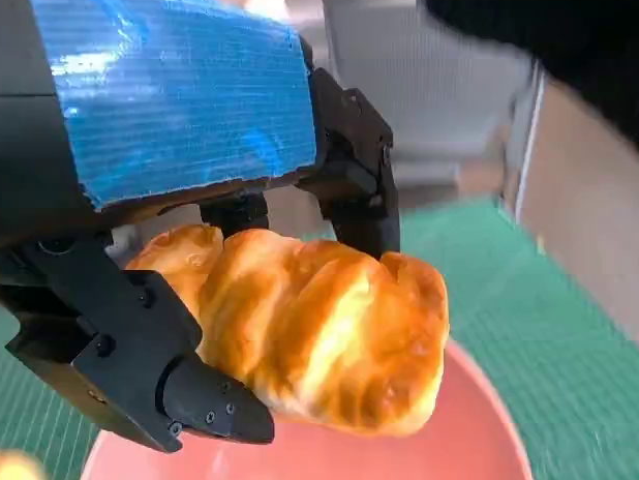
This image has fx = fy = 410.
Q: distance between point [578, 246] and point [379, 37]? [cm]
95.5cm
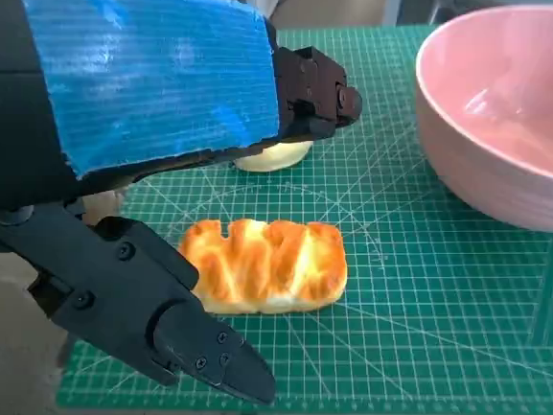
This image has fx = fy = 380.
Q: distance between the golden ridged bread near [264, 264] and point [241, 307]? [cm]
3.2cm
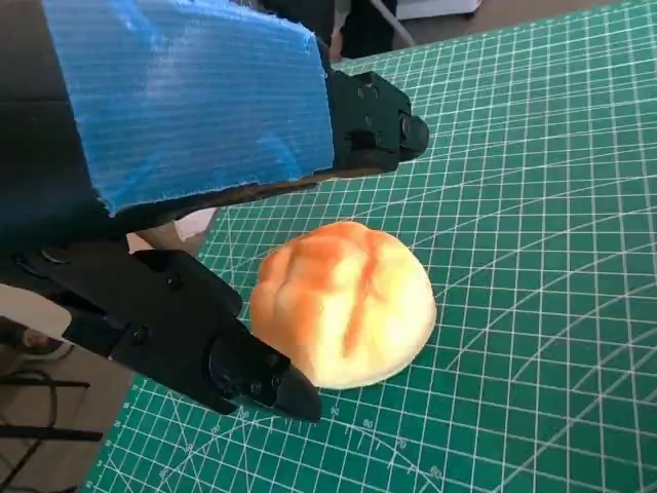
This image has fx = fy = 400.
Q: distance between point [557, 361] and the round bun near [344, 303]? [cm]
8.3cm
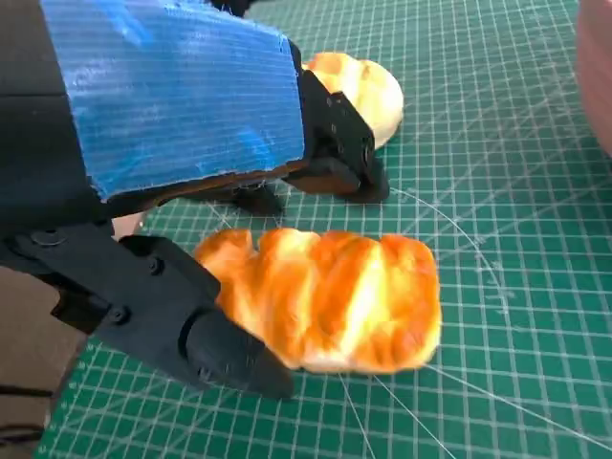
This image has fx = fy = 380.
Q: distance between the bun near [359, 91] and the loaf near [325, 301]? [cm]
12.9cm
